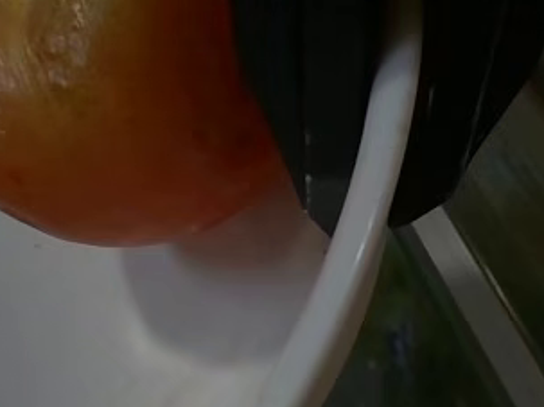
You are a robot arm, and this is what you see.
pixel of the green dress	green dress not visible
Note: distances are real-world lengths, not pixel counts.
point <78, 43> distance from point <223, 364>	63 mm
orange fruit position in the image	<72, 77>
